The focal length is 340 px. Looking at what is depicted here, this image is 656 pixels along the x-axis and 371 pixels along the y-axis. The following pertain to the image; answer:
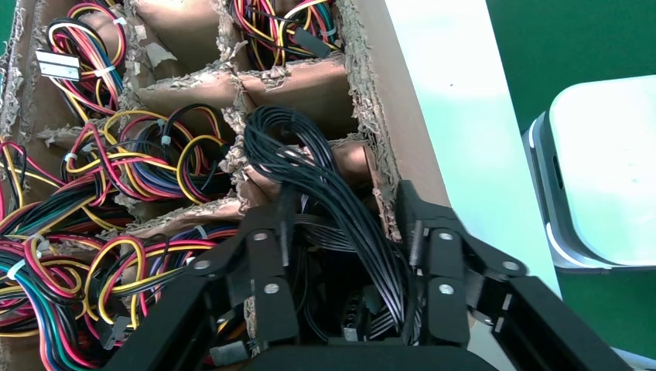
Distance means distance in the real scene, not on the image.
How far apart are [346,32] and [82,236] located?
205 millimetres

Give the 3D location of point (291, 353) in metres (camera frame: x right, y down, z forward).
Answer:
(-0.008, 0.035, 0.071)

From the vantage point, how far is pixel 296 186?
17.0 centimetres

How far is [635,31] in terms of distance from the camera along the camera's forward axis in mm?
1184

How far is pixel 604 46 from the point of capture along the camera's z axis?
1.175 m

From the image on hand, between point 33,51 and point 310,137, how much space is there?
0.253 m

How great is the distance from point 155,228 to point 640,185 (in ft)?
3.080

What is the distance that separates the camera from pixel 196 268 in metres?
0.107

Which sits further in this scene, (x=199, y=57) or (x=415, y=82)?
(x=415, y=82)

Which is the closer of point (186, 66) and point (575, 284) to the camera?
point (186, 66)

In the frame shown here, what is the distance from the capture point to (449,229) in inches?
5.03

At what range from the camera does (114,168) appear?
0.693 feet

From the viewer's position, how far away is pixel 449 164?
0.441 metres

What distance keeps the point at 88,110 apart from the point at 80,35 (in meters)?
0.059

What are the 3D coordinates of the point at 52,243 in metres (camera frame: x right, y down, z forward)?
(-0.155, 0.030, 0.187)

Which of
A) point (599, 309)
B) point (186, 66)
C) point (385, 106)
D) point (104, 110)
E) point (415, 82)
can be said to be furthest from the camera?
point (599, 309)

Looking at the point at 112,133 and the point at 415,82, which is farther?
the point at 415,82

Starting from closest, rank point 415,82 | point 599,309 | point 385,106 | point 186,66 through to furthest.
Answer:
1. point 385,106
2. point 186,66
3. point 415,82
4. point 599,309

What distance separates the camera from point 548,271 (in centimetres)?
40.4

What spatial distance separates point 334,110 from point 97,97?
18.5cm

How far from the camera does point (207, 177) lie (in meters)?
0.219

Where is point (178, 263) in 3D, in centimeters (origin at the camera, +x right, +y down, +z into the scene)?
(-8.9, 4.4, 19.8)

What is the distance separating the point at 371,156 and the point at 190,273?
0.378ft
